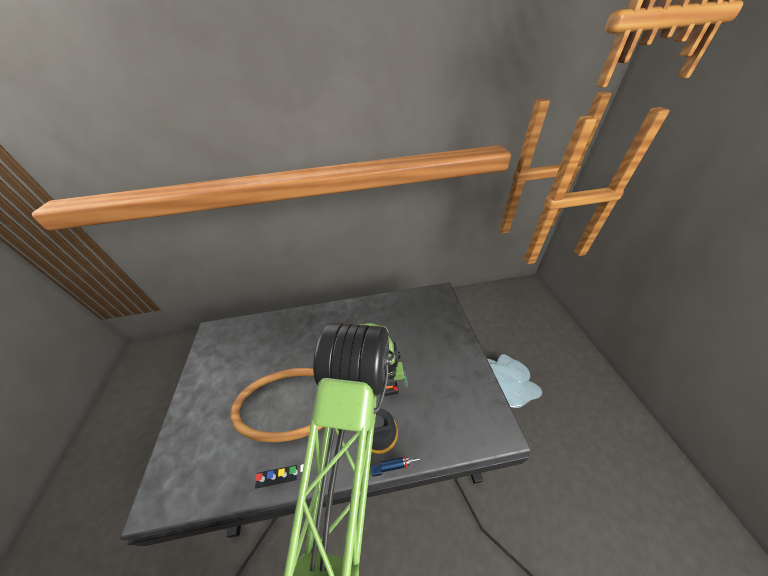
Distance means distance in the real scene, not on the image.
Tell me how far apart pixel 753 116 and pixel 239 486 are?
8.285 feet

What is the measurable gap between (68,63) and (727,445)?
363.7cm

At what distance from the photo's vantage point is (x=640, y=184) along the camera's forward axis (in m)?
1.645

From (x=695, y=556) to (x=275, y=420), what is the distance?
2.111 metres

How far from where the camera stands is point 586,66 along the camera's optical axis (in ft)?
5.163

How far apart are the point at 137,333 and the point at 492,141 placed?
3214 mm

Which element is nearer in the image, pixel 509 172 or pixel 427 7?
pixel 427 7

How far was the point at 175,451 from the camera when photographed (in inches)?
43.93

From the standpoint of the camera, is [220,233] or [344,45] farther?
[220,233]

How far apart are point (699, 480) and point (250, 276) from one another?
312.0cm

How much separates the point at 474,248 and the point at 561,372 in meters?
1.149

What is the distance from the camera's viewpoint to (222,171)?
64.52 inches

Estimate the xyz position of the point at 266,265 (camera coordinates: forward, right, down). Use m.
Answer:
(2.159, -0.912, -0.175)

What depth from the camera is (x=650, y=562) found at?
1343 mm

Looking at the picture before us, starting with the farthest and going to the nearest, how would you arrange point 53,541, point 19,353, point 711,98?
point 19,353 → point 53,541 → point 711,98

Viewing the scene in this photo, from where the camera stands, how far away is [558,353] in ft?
7.037

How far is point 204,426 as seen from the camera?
3.865 ft

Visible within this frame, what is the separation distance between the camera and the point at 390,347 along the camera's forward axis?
2.868 feet

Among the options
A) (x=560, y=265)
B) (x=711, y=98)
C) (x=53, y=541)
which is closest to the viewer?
(x=711, y=98)

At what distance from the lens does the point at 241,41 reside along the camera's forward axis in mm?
1271

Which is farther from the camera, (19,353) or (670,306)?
(19,353)

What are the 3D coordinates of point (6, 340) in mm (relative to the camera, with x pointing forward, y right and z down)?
(1648, -2236, 311)

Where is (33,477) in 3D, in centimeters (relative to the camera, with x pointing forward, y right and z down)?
(167.1, -210.6, 113.8)
